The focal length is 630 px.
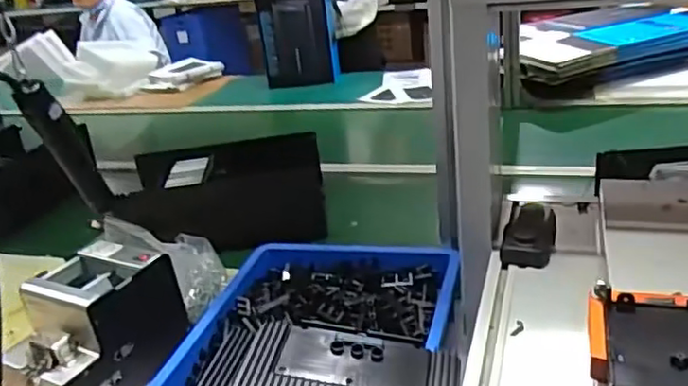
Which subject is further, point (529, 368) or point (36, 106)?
point (36, 106)

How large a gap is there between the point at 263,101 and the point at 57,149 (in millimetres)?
1305

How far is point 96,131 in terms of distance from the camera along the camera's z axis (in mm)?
2322

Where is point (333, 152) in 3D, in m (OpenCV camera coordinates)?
(-0.035, -0.150, 2.371)

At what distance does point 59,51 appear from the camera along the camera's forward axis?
2.623 meters

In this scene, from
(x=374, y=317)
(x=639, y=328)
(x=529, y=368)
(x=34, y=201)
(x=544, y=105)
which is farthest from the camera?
(x=544, y=105)

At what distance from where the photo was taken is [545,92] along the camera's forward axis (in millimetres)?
1613

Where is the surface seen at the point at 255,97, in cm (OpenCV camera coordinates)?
(-29.0, -31.3, 210.6)

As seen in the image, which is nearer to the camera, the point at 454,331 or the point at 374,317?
the point at 454,331

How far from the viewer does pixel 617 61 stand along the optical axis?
1566 mm

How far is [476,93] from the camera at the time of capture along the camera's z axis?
61.5cm

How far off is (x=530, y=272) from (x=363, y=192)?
0.916 meters

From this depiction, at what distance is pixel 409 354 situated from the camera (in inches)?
22.65

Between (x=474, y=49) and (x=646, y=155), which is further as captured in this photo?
(x=646, y=155)

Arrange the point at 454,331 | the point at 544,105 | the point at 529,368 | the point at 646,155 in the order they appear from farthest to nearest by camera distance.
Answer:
the point at 544,105 > the point at 646,155 > the point at 454,331 > the point at 529,368

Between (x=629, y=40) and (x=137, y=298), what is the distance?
4.492 ft

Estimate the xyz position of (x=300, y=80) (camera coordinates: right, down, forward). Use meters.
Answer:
(-0.138, -0.364, 2.069)

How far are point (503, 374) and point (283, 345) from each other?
0.652 feet

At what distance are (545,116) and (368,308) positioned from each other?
3.064 feet

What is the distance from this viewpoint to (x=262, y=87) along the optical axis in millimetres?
2108

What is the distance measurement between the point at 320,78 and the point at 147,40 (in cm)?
102.1

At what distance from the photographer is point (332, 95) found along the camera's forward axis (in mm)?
2026

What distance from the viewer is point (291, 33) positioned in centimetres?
201.6
